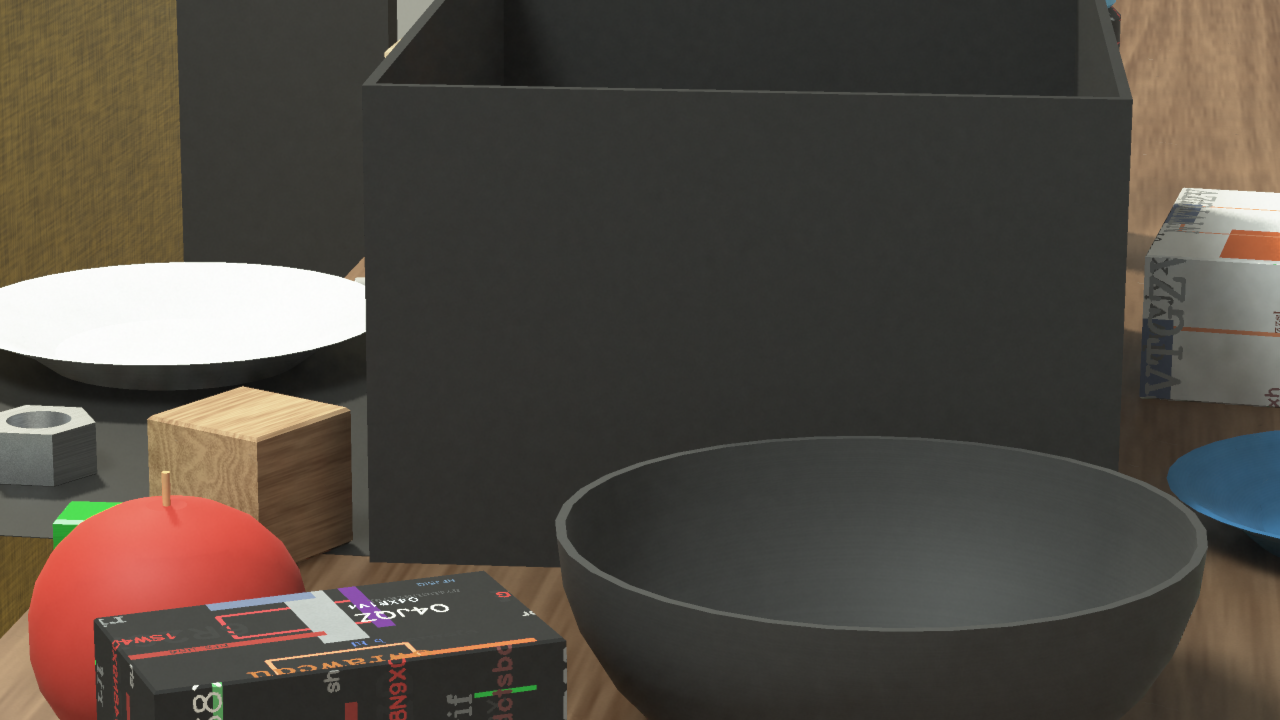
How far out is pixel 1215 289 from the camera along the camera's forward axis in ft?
4.817

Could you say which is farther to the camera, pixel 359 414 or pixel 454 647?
pixel 359 414

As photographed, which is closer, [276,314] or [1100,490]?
[1100,490]

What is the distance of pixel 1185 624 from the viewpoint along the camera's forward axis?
1.045 m

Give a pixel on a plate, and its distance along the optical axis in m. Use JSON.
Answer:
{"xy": [178, 322], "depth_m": 1.587}

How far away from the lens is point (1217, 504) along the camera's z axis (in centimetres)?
130.2

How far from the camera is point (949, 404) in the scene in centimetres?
124.2

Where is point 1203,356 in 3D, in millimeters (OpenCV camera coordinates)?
(230, -1, 1476)

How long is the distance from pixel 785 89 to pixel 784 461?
0.464 m

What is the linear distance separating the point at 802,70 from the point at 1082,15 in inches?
5.44

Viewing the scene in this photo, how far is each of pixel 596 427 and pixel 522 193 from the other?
3.39 inches

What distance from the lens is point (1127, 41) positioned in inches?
91.48

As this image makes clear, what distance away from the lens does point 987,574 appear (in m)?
1.153

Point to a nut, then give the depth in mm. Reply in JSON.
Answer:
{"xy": [46, 445], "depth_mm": 1355}

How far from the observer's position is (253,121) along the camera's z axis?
181.99 inches

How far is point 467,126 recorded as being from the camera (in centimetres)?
123.1

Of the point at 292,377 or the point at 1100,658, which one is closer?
the point at 1100,658

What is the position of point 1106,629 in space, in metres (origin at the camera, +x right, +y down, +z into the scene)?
(0.129, 0.075, 1.003)

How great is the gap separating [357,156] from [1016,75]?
307.2 centimetres
